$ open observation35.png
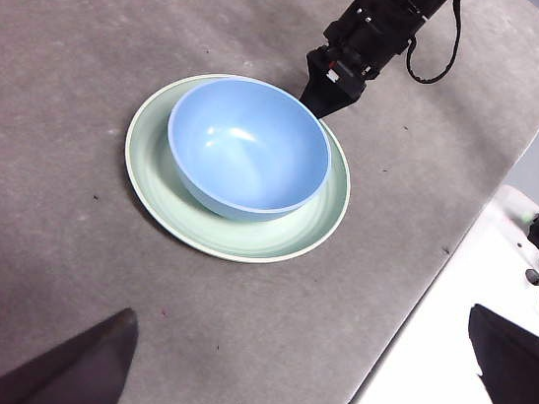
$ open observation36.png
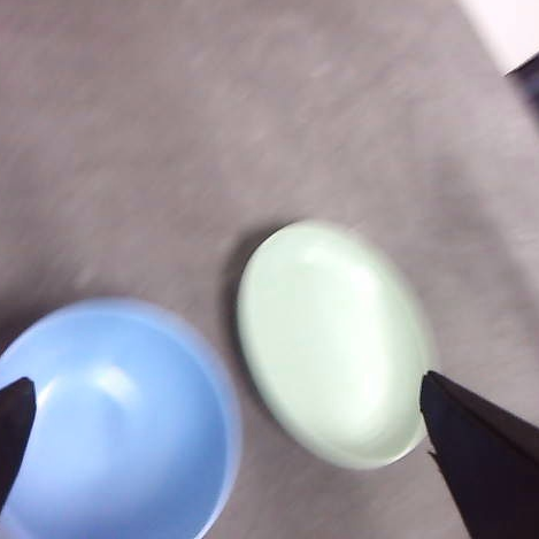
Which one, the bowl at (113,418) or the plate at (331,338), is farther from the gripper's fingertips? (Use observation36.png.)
the plate

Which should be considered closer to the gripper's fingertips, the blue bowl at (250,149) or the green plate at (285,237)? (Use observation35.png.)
the green plate

